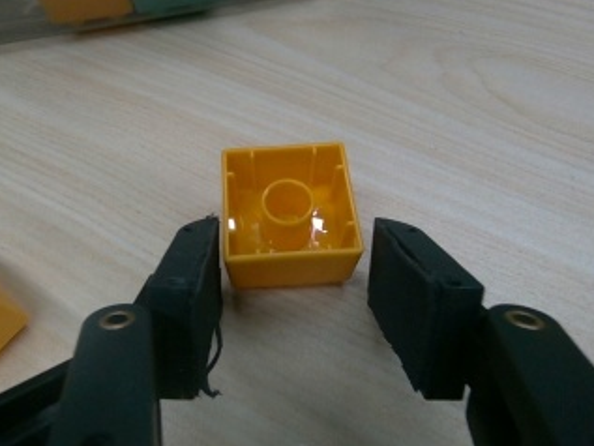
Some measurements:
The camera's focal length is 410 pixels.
- point (0,51) distance from viewpoint: 15.1 cm
- range to point (471,268): 11.8 cm
- estimated 3D distance, point (118,81) to point (0,51): 5.4 cm
- point (118,81) camera depth: 14.6 cm
- point (461,242) distance to camera: 12.2 cm
- point (364,126) observed depth: 14.1 cm
- point (396,133) depth estimate: 14.0 cm
- point (409,222) depth: 12.4 cm
